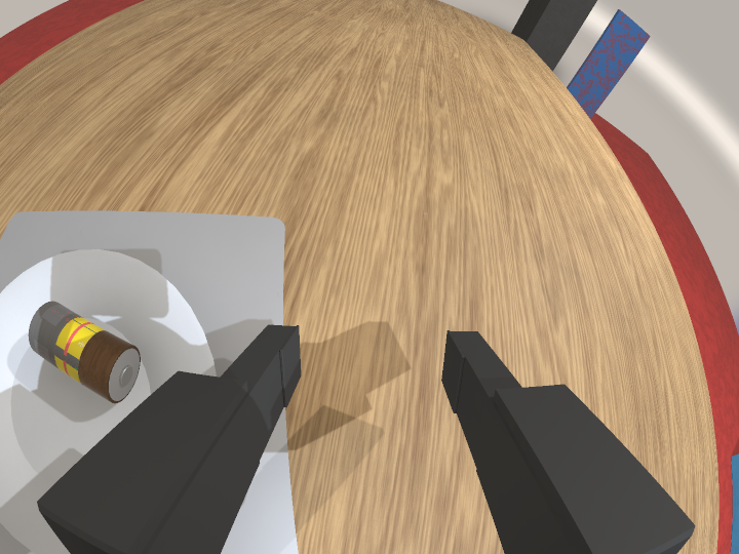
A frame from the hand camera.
Fingertips to the surface at (149, 191): how far? Report lengths in cm. Just the number. 16.9
Relative to the hand, does the plate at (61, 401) fall on the left or right? left
What translation, sideways and vertical only, points the jaws at the surface at (94, 226)? Report lengths in cm. Just the number. Positive means right and down. [-16.4, -5.9]
Is the surface at (215, 275) on the gripper's line, within 4 centimetres? Nope.
Would a move to the left bring the gripper in line with the battery? Yep.
Estimate the camera's range to the battery. Report lengths in cm. Just the number. 9.3
Vertically, in the gripper's view, how far is the plate from the jaws' center line? Report lengths in cm. Just the number. Use signs: + is down. 1.6
